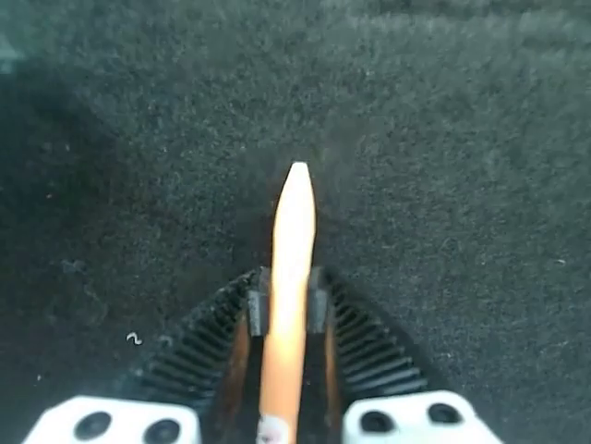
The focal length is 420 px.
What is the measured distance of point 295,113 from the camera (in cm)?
13.2

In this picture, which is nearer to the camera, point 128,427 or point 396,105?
point 128,427

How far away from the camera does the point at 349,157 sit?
5.32 inches

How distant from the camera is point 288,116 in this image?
13.2cm

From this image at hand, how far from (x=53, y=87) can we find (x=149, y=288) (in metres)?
0.072

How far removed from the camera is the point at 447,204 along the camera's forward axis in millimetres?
138

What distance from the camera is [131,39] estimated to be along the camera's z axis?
126 millimetres

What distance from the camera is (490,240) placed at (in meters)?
0.141

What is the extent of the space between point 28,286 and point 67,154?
0.051m

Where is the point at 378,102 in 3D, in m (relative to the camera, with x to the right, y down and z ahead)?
(0.022, -0.038, 0.131)

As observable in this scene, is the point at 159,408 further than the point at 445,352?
No

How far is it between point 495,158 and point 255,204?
0.261ft

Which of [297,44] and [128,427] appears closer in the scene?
[128,427]

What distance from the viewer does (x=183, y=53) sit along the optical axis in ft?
0.418

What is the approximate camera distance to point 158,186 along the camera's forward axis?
0.138m

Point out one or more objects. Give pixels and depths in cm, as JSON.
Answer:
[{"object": "orange pencil", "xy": [291, 249], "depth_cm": 13.0}]

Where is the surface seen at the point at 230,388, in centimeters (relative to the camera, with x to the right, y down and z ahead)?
(-1.8, 3.8, 9.6)

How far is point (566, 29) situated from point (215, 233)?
0.127 metres
